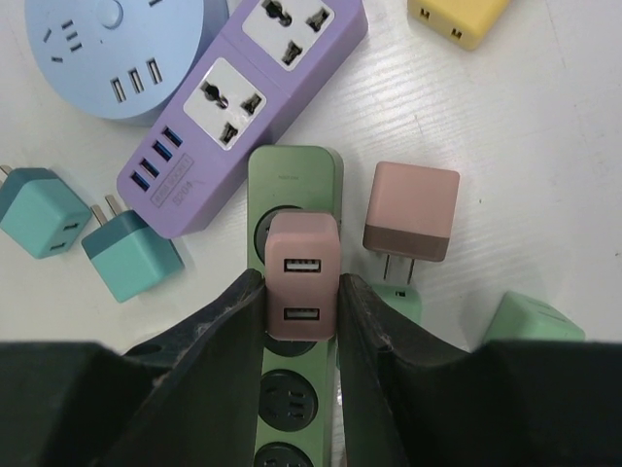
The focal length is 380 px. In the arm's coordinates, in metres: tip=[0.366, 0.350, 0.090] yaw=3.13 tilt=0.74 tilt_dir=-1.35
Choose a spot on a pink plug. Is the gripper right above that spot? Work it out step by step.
Pink plug: pixel (303, 247)
Spot straight below the gripper: (302, 278)
Error right in the image ≈ 0.005 m
Error up in the image ≈ 0.015 m
Image right, in the arm's axes = (cos(yaw), sin(yaw)) = (cos(3.13), sin(3.13)) = (-1.000, 0.012)
Image up, in the arm's axes = (-sin(yaw), cos(yaw)) = (-0.012, -1.000)
Move = error right × image right + error up × image up = 0.005 × (-1.000, 0.012) + 0.015 × (-0.012, -1.000) = (-0.005, -0.015) m
New position = tip + move = (0.366, 0.350) + (-0.005, -0.015) = (0.361, 0.335) m
Distance to move = √((-0.005)² + (-0.015)²) = 0.016 m
Lined up (within 0.02 m)? 0.016 < 0.02, so yes
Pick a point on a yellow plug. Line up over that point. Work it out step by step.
Yellow plug: pixel (463, 19)
Spot straight below the gripper: (302, 278)
Error right in the image ≈ 0.062 m
Error up in the image ≈ 0.108 m
Image right, in the arm's axes = (cos(yaw), sin(yaw)) = (cos(3.13), sin(3.13)) = (-1.000, 0.012)
Image up, in the arm's axes = (-sin(yaw), cos(yaw)) = (-0.012, -1.000)
Move = error right × image right + error up × image up = 0.062 × (-1.000, 0.012) + 0.108 × (-0.012, -1.000) = (-0.063, -0.107) m
New position = tip + move = (0.366, 0.350) + (-0.063, -0.107) = (0.303, 0.243) m
Distance to move = √((-0.063)² + (-0.107)²) = 0.124 m
Lined up before the move (within 0.02 m)? 0.124 ≥ 0.02, so no
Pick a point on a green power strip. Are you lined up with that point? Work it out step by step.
Green power strip: pixel (290, 177)
Spot straight below the gripper: (302, 278)
Error right in the image ≈ -0.016 m
Error up in the image ≈ 0.038 m
Image right, in the arm's axes = (cos(yaw), sin(yaw)) = (cos(3.13), sin(3.13)) = (-1.000, 0.012)
Image up, in the arm's axes = (-sin(yaw), cos(yaw)) = (-0.012, -1.000)
Move = error right × image right + error up × image up = -0.016 × (-1.000, 0.012) + 0.038 × (-0.012, -1.000) = (0.016, -0.038) m
New position = tip + move = (0.366, 0.350) + (0.016, -0.038) = (0.382, 0.312) m
Distance to move = √(0.016² + (-0.038)²) = 0.041 m
Lined up (within 0.02 m)? 0.041 ≥ 0.02, so no
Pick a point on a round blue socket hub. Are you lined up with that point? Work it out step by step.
Round blue socket hub: pixel (115, 57)
Spot straight below the gripper: (302, 278)
Error right in the image ≈ -0.112 m
Error up in the image ≈ 0.101 m
Image right, in the arm's axes = (cos(yaw), sin(yaw)) = (cos(3.13), sin(3.13)) = (-1.000, 0.012)
Image up, in the arm's axes = (-sin(yaw), cos(yaw)) = (-0.012, -1.000)
Move = error right × image right + error up × image up = -0.112 × (-1.000, 0.012) + 0.101 × (-0.012, -1.000) = (0.111, -0.102) m
New position = tip + move = (0.366, 0.350) + (0.111, -0.102) = (0.477, 0.248) m
Distance to move = √(0.111² + (-0.102)²) = 0.151 m
Lined up (within 0.02 m)? 0.151 ≥ 0.02, so no
